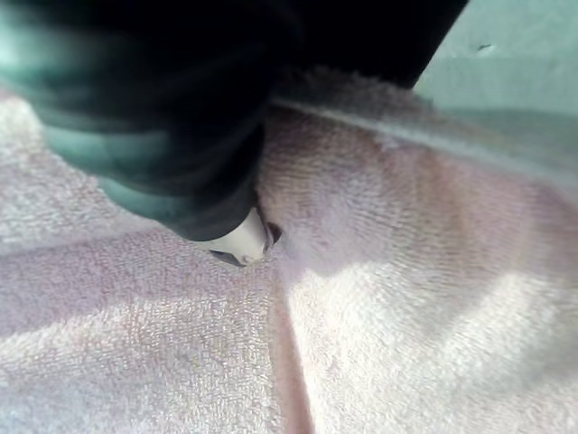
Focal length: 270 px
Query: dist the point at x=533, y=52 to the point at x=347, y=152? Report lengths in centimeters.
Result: approx 11.8 cm
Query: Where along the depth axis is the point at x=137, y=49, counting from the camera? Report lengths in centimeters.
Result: The camera is 3.8 cm from the point at x=137, y=49.
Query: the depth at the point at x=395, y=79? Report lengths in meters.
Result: Roughly 0.090 m from the viewpoint.
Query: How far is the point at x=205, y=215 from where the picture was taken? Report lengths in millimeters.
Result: 73 mm or so.
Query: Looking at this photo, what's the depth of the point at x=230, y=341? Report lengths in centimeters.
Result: It's 10.4 cm away.
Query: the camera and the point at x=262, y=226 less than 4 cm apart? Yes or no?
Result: No
